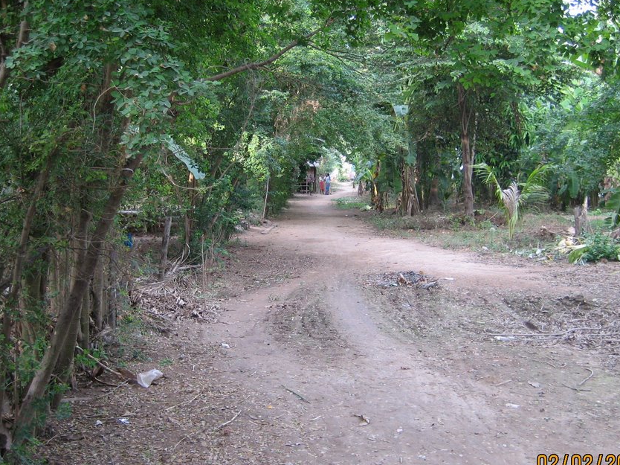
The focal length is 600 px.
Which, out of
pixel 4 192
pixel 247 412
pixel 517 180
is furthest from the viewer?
pixel 517 180

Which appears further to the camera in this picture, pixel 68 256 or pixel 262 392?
pixel 262 392

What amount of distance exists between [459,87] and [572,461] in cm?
1661

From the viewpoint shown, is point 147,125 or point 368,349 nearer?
point 147,125

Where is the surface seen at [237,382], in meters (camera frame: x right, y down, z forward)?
(-0.82, 1.70, 6.79)

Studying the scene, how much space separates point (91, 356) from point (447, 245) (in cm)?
1220

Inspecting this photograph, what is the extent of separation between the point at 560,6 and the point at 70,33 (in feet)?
12.1

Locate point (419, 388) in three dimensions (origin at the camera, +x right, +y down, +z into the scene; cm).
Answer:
(118, 168, 646)

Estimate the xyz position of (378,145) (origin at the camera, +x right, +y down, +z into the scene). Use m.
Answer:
(1.90, -2.40, 16.64)

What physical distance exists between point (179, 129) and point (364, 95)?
405 inches

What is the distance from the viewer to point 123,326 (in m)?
7.55

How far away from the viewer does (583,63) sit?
6.33 meters

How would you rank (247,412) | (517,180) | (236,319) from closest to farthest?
(247,412) < (236,319) < (517,180)

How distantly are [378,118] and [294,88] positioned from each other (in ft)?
10.8

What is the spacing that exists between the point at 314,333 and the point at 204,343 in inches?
60.9

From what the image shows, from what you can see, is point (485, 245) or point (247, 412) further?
point (485, 245)

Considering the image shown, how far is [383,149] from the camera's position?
17918 millimetres

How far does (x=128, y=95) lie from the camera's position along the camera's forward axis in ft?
12.2

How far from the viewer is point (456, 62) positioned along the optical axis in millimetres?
5052

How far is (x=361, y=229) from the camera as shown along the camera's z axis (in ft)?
72.4

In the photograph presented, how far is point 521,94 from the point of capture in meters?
19.4

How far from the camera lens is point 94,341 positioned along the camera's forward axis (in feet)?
21.7

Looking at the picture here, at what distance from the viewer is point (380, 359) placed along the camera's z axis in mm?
7467
